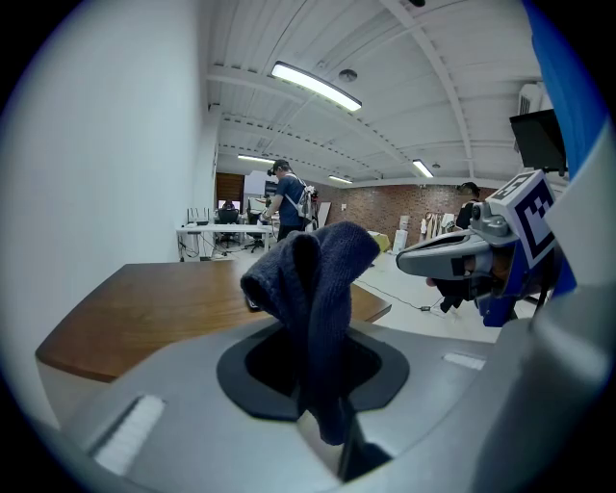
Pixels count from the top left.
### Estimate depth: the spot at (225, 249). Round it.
2.5m.

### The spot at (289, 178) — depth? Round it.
1.5m.

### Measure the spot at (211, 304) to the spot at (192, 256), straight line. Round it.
1.5m.

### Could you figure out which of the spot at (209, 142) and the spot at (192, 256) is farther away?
The spot at (209, 142).

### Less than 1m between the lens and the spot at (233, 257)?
No.

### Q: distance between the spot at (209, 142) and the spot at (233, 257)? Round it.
1.9m.

